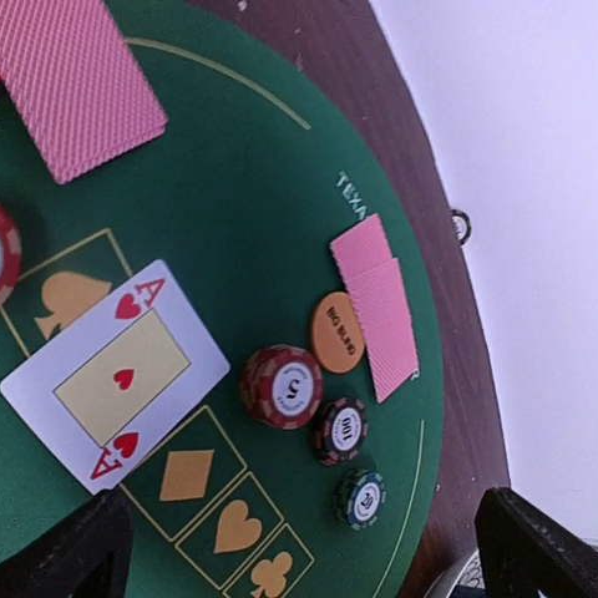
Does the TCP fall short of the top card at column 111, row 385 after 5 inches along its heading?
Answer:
no
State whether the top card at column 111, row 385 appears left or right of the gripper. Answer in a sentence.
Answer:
From the hand's current position, the top card at column 111, row 385 is to the left.
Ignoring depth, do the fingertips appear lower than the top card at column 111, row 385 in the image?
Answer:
Yes.
